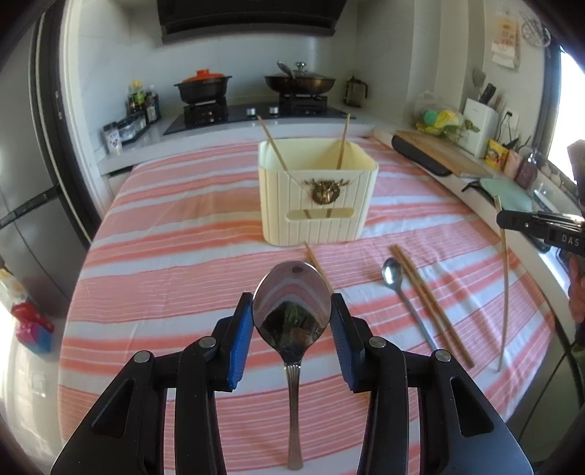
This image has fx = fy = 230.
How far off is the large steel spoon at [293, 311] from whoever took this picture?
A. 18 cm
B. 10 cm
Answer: B
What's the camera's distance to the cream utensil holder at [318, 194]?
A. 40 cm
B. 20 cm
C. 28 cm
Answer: C
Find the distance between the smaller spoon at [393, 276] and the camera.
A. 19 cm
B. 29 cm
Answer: B
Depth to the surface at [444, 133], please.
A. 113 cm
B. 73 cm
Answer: B
